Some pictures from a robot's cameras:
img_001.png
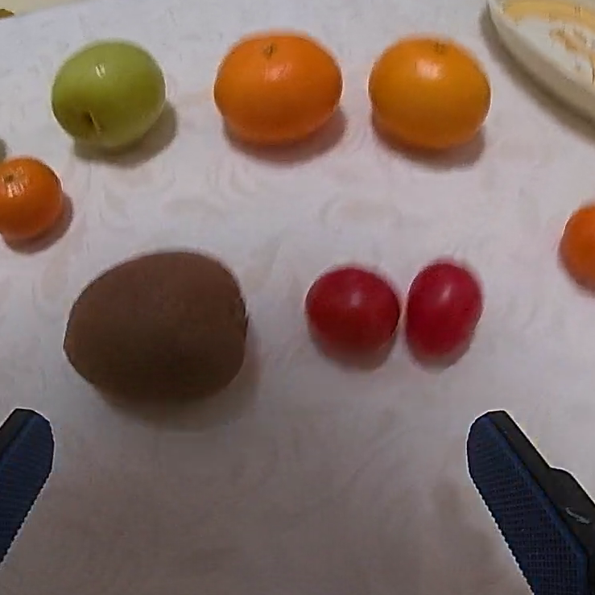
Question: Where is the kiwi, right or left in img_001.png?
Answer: Left

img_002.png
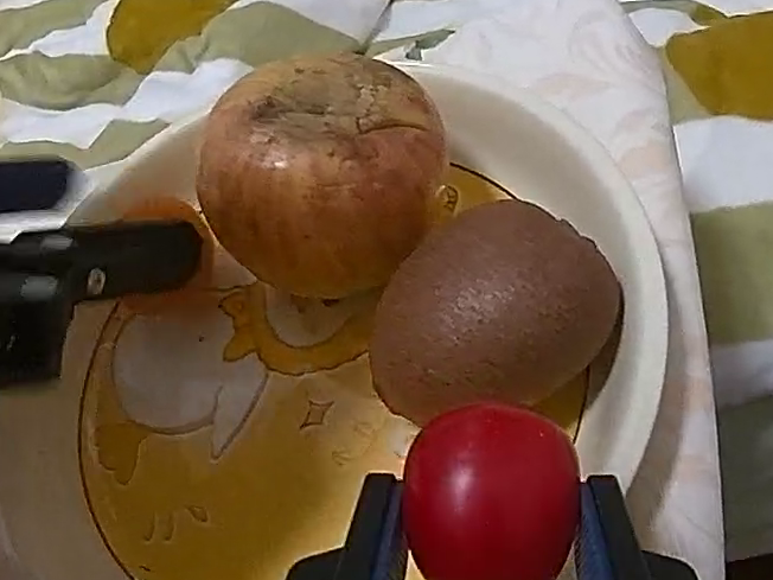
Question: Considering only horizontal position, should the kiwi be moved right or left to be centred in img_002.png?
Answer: Left

